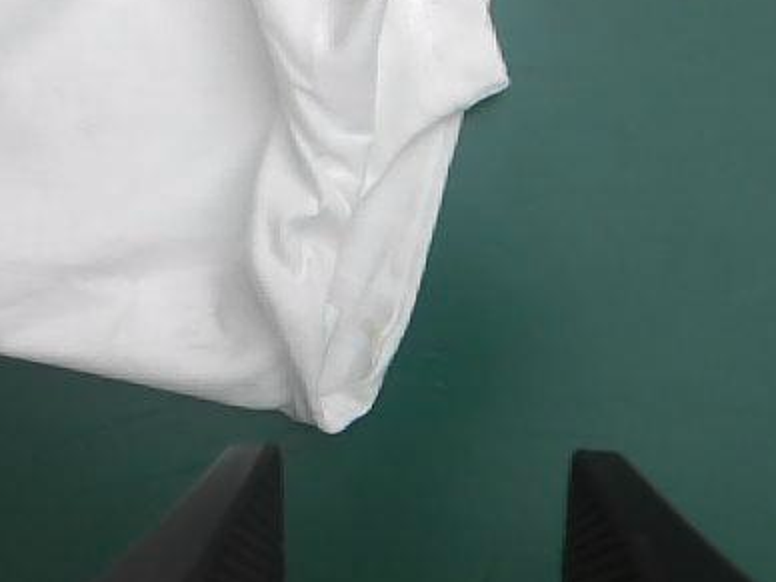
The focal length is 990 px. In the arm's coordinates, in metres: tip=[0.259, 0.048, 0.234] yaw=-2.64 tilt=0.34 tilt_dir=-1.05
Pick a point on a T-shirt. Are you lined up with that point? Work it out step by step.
T-shirt: pixel (343, 395)
Going straight down, the gripper lands at: (420, 365)
Offset right in the image ≈ -0.021 m
Offset up in the image ≈ -0.008 m
Image right, in the arm's axes = (cos(yaw), sin(yaw)) = (cos(-2.64), sin(-2.64)) = (-0.877, -0.481)
Image up, in the arm's axes = (-sin(yaw), cos(yaw)) = (0.481, -0.877)
Move = offset right * image right + offset up * image up = -0.021 * (-0.877, -0.481) + (-0.008) * (0.481, -0.877) = (0.015, 0.017) m
Target = tip + move = (0.259, 0.048) + (0.015, 0.017) = (0.274, 0.065) m
Distance to move = sqrt(0.015^2 + 0.017^2) = 0.023 m
Lined up (within 0.02 m)? 0.023 >= 0.02, so no
